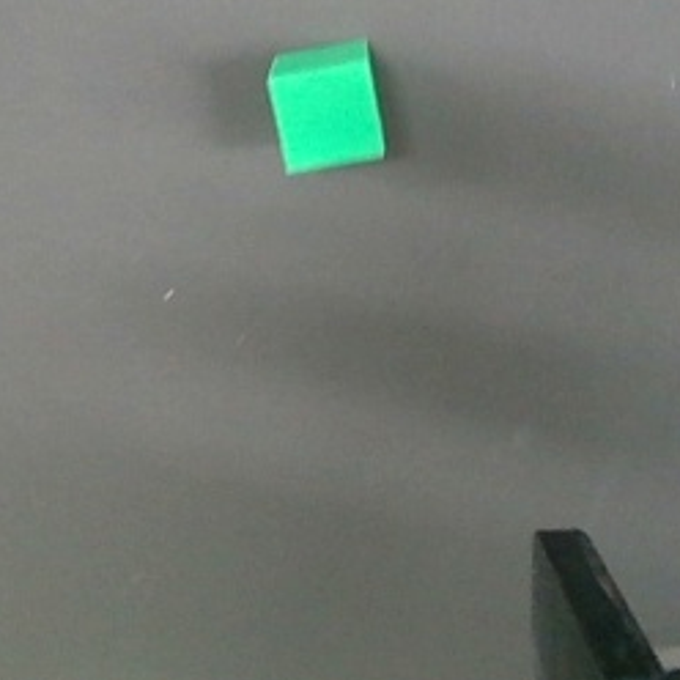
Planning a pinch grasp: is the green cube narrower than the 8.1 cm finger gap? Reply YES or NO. YES
